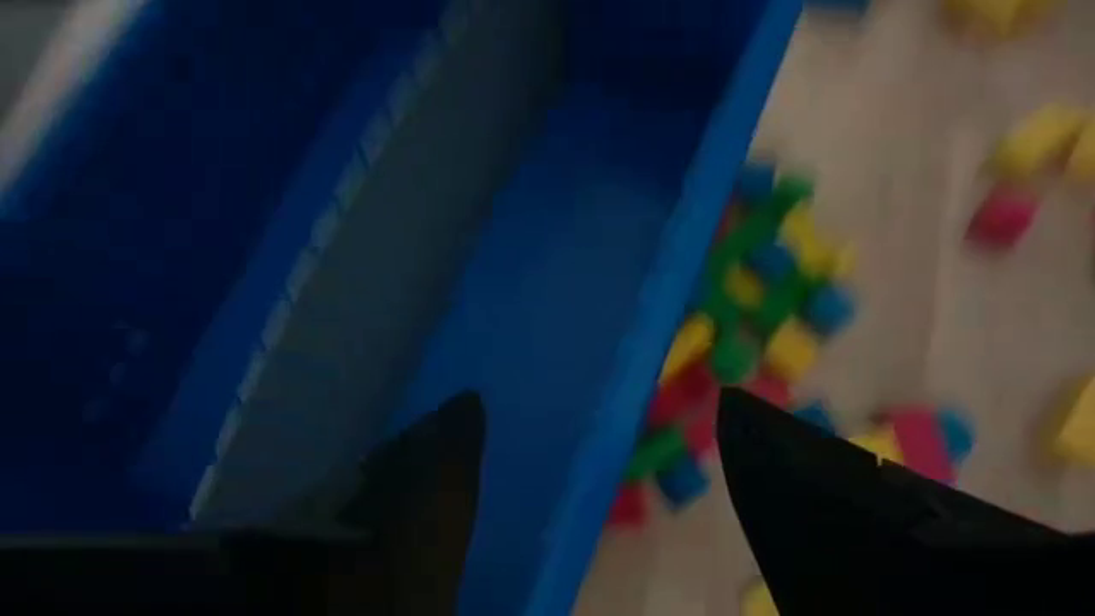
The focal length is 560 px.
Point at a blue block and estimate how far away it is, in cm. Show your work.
Position in the image: (681, 479)
Opposite edges: (664, 496), (702, 469)
Span in pixels = √((702 − 664)² + (496 − 469)²) = 47 px
Physical span ≈ 3.8 cm
Depth = focal length × physical span ÷ span in pixels = 560 × 3.8 ÷ 47 = 45.3 cm
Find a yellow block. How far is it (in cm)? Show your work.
Position in the image: (693, 339)
Opposite edges: (677, 372), (705, 315)
Span in pixels = √((705 − 677)² + (372 − 315)²) = 64 px
Physical span ≈ 5.4 cm
Depth = focal length × physical span ÷ span in pixels = 560 × 5.4 ÷ 64 = 47.2 cm
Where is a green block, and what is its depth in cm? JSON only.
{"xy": [662, 445], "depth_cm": 45.5}
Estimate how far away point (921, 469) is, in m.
0.392
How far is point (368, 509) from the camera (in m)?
0.060
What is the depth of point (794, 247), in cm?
46.9
